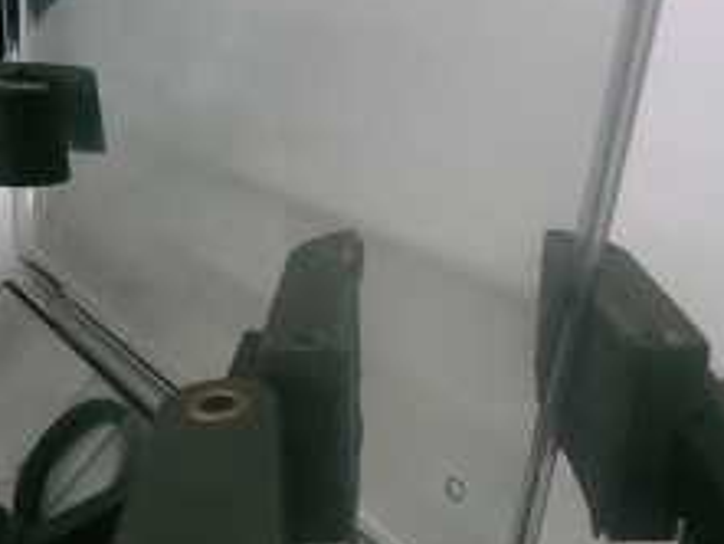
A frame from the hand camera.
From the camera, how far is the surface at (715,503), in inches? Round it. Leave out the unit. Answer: 3
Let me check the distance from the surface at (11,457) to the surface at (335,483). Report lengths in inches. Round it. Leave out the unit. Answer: 8
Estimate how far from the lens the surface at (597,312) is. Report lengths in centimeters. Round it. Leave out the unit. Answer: 8
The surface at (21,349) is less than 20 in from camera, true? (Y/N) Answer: Y
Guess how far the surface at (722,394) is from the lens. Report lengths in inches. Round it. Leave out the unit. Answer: 3
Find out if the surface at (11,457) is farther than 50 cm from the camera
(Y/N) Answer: N
